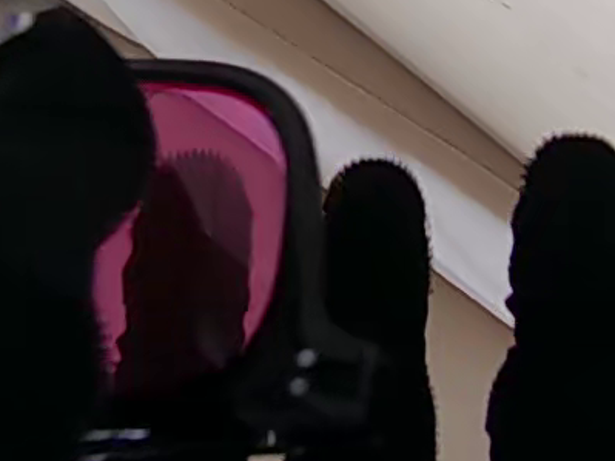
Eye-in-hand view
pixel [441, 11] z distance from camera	0.42 metres.
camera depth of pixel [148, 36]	0.59 metres.
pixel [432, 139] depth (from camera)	0.51 metres.
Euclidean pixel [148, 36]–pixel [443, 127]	0.22 metres.
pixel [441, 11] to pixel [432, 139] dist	0.10 metres.
